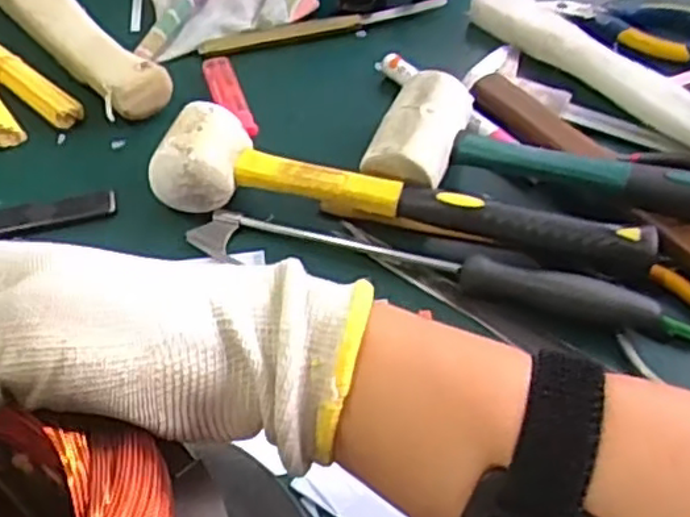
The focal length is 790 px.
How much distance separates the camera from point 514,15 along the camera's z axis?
1.840 feet

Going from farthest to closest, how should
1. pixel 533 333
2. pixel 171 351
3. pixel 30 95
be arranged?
pixel 30 95 → pixel 533 333 → pixel 171 351

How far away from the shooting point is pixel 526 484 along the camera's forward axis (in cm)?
20.0

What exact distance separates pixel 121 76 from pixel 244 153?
115 millimetres

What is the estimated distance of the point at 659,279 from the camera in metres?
0.429

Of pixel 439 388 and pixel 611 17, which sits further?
pixel 611 17

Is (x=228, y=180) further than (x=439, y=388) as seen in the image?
Yes

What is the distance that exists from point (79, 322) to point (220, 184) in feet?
0.883

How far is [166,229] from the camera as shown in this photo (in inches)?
18.71

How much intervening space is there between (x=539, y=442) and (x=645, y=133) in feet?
1.172

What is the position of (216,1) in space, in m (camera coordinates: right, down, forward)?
(-0.097, -0.193, 0.599)

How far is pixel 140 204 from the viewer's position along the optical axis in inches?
19.24

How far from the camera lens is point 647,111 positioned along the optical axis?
1.640 ft

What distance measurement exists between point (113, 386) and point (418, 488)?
0.084m

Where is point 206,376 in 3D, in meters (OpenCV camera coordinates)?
(-0.037, 0.032, 0.209)

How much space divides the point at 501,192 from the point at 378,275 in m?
0.100

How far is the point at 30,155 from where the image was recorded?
1.713 ft

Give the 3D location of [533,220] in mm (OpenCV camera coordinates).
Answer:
(101, -20, 423)

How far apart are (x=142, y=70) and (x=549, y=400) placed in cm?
40.3

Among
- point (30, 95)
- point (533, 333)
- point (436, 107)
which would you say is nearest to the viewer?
point (533, 333)

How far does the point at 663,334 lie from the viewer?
416 millimetres

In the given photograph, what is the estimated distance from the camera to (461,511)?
8.15 inches

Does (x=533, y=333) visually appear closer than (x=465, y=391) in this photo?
No
